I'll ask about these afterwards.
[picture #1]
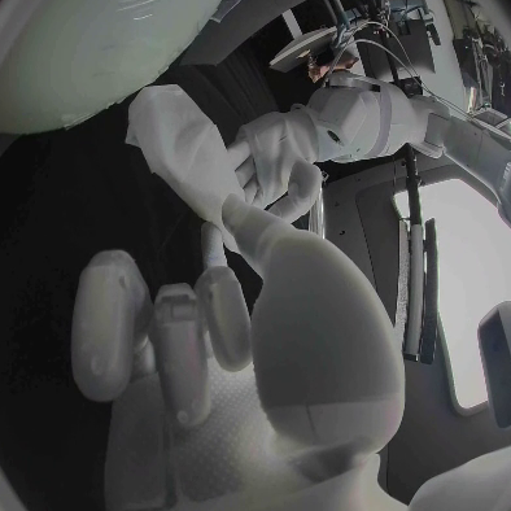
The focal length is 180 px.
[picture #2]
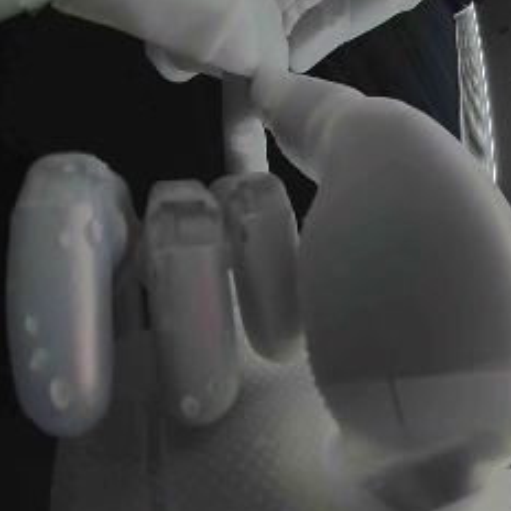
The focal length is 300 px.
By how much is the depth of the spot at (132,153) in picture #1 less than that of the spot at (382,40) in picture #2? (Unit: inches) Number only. 22.9
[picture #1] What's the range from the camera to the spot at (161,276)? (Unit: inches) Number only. 22.0
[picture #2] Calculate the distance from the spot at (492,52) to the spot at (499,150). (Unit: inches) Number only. 33.9
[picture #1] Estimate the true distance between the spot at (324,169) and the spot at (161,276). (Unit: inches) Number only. 120.3
